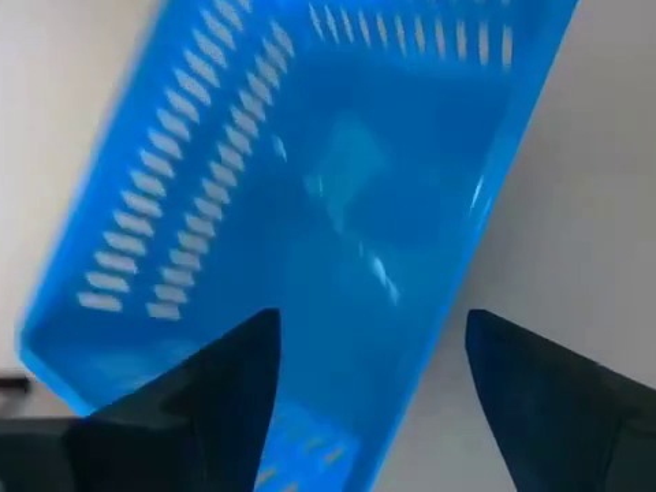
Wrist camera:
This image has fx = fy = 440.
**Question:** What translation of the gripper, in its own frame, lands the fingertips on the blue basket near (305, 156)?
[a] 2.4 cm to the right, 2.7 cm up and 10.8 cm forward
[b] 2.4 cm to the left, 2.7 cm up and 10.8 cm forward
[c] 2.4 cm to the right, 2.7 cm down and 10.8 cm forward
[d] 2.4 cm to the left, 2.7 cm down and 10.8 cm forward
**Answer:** b

